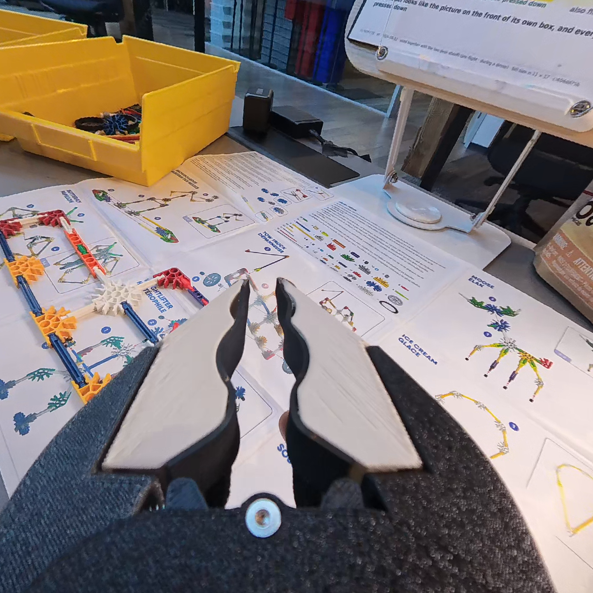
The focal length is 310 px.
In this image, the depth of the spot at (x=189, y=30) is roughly 454.0 cm.
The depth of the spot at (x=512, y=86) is 30.3 cm.
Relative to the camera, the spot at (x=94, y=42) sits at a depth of 47.3 cm.
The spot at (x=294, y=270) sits 32.4 cm from the camera.
